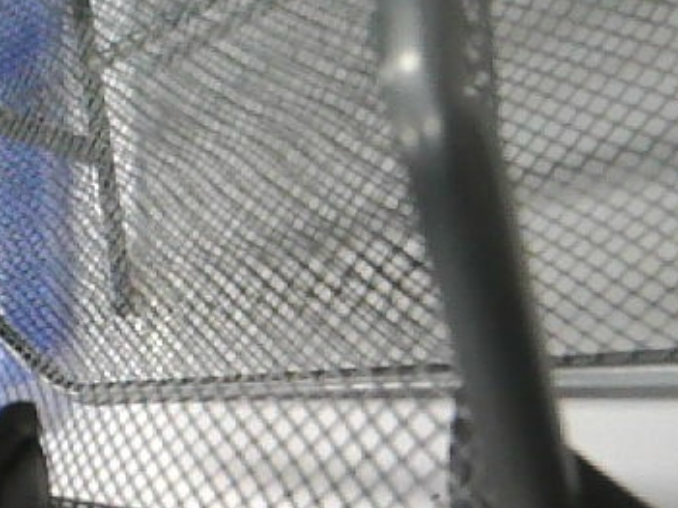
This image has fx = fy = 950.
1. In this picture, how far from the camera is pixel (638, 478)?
about 19.8 cm
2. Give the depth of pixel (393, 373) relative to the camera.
about 19.3 cm
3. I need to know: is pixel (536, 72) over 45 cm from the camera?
no
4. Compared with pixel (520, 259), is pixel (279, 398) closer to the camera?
no
